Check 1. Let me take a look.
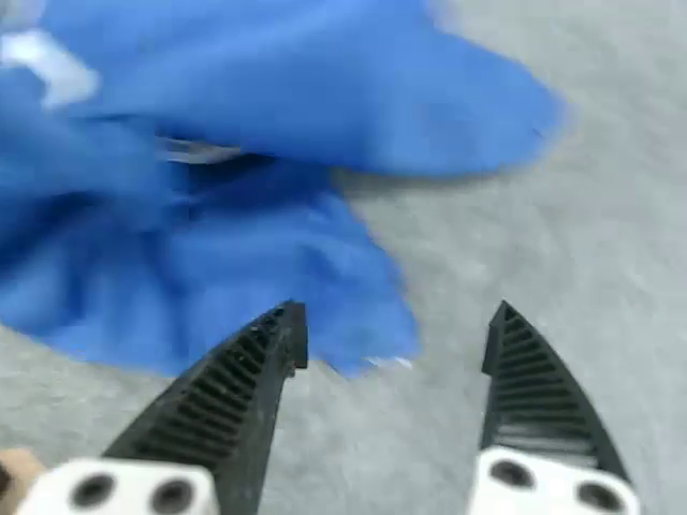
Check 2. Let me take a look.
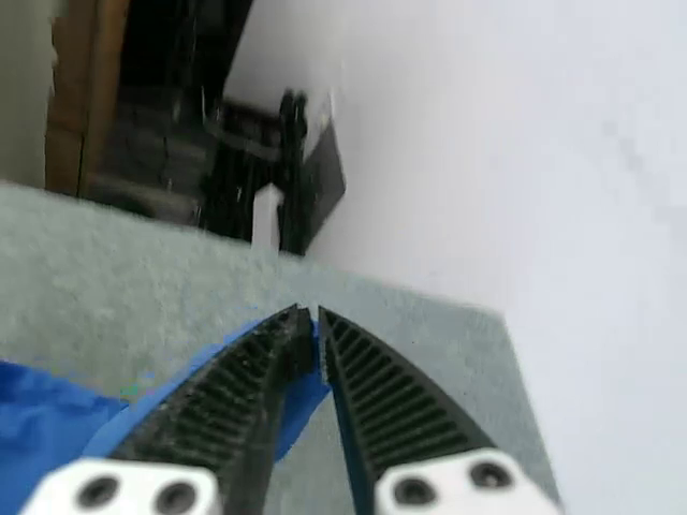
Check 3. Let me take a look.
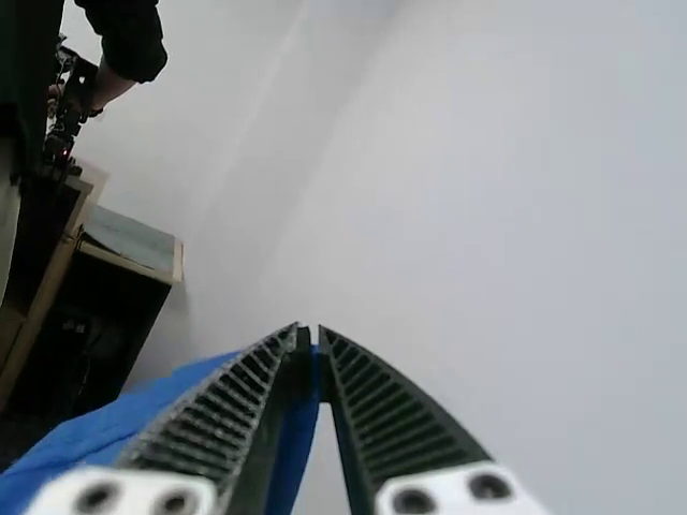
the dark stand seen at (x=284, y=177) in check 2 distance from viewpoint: 1.275 meters
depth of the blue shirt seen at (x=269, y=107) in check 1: 0.203 meters
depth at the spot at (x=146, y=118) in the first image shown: 0.196 meters
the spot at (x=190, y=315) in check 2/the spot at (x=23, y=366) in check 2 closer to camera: The spot at (x=23, y=366) in check 2
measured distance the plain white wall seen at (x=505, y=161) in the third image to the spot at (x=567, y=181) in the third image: 0.103 meters
